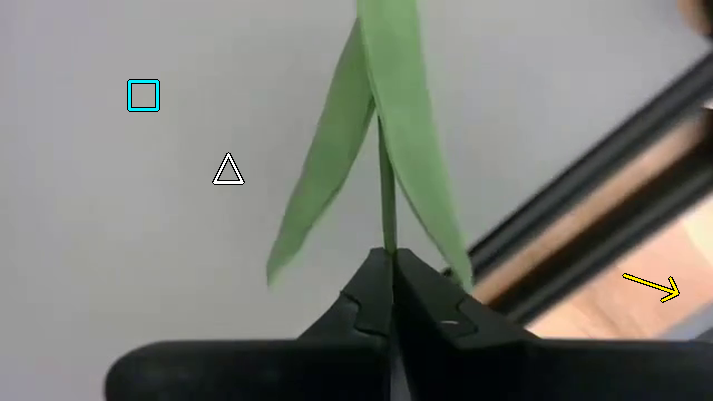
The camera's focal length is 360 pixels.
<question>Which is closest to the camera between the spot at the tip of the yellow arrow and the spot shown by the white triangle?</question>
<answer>the spot shown by the white triangle</answer>
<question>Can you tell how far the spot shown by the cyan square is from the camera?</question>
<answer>18.0 cm</answer>
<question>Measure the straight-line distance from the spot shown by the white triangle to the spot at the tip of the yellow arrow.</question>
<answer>30.9 cm</answer>
